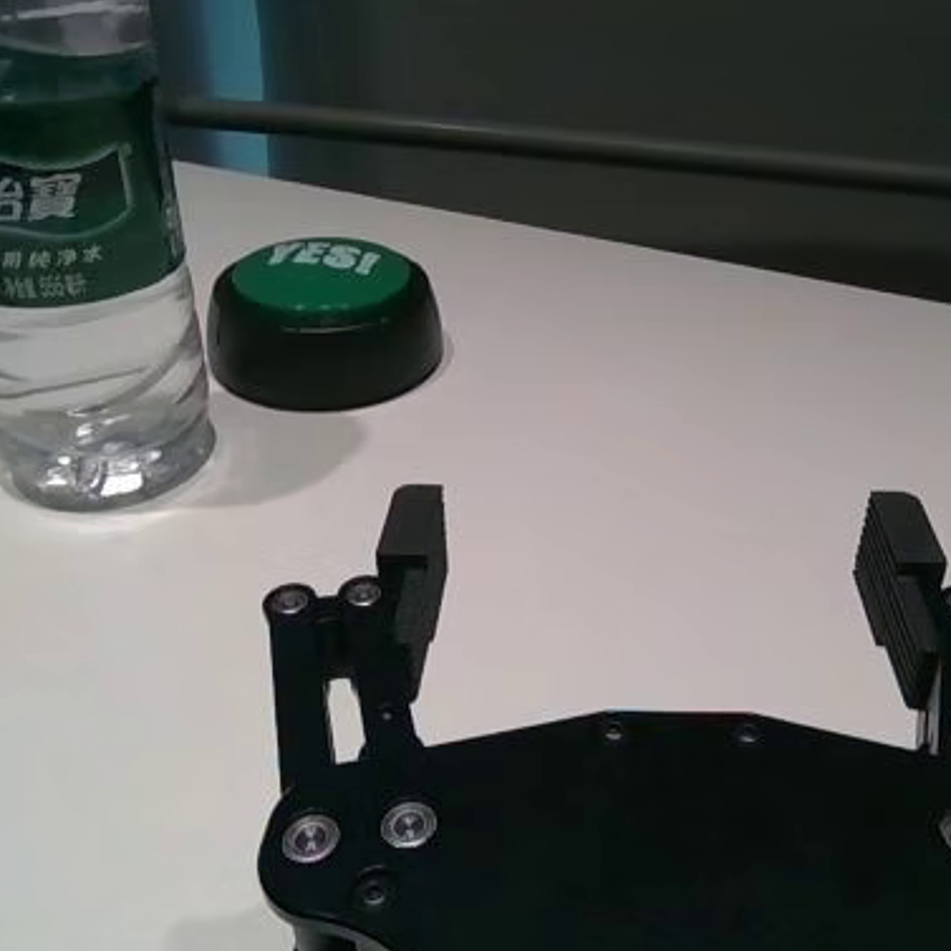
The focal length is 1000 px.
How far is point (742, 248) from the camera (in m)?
0.843
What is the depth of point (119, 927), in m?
0.187
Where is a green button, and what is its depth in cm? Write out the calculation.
Location: (321, 281)
Opposite edges: (233, 280), (409, 280)
Size in the image = 409 − 233 = 176 px
Real size ≈ 6.0 cm
Depth = focal length × real size / size in the image = 1000 × 6.0 / 176 = 34.1 cm
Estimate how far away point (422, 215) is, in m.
0.491
